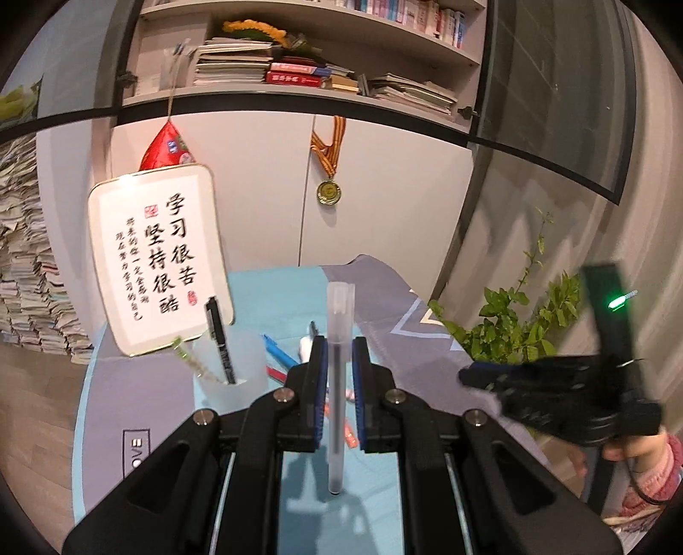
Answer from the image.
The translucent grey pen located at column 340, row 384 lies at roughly 122 millimetres from the camera.
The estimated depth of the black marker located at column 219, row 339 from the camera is 228 millimetres.
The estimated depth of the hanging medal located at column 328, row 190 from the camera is 637 millimetres.
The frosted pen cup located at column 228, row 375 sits 224 millimetres from the camera.
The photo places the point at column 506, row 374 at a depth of 169 millimetres.
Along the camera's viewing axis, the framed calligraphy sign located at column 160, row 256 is 286 millimetres out.
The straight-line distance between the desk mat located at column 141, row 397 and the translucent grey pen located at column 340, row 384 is 285 millimetres.
